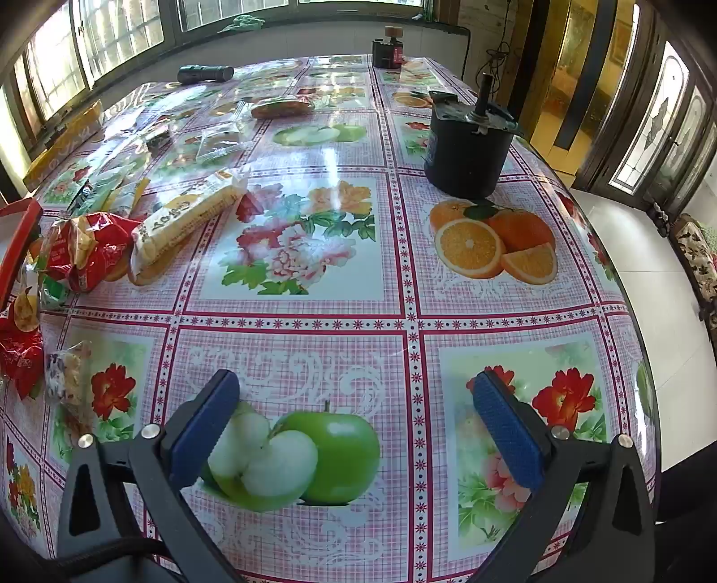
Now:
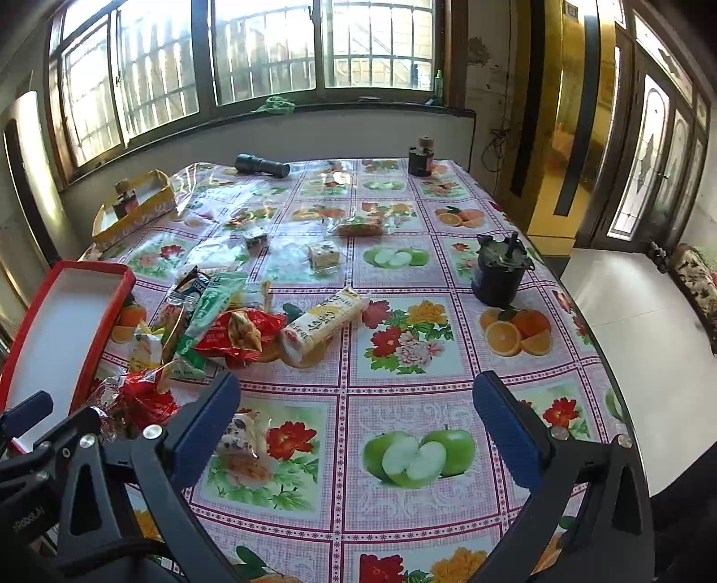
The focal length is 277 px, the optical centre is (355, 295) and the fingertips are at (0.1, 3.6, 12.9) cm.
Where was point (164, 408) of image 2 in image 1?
[19, 347]
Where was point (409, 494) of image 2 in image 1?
[243, 518]
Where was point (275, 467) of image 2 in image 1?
[96, 428]
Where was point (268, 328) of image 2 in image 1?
[118, 235]
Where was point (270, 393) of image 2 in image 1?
[104, 322]
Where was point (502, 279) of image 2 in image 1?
[470, 151]
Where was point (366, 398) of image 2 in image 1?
[202, 333]
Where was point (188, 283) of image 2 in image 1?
[75, 200]
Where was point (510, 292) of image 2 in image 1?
[486, 178]
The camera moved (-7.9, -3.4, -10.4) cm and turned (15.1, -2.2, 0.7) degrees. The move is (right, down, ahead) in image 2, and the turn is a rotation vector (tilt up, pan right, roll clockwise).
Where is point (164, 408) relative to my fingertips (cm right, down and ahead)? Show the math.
In image 1: (19, 347)
Lens distortion: too large to triangulate
Depth by eye ≈ 17.1 cm
Right of the camera ≈ -15.5 cm
Down from the camera ≈ 9.2 cm
Offset = (right, down, depth) − fingertips = (-15.5, 9.2, 17.1) − (0.1, 3.6, 12.9) = (-15.6, 5.6, 4.2) cm
Between the fingers? no
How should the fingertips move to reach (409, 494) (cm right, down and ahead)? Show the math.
In image 1: (243, 518)
Lens distortion: too large to triangulate
Depth by eye ≈ 15.7 cm
Right of the camera ≈ 3.8 cm
Down from the camera ≈ 14.2 cm
Offset = (right, down, depth) − fingertips = (3.8, 14.2, 15.7) − (0.1, 3.6, 12.9) = (3.7, 10.6, 2.8) cm
Between the fingers? no
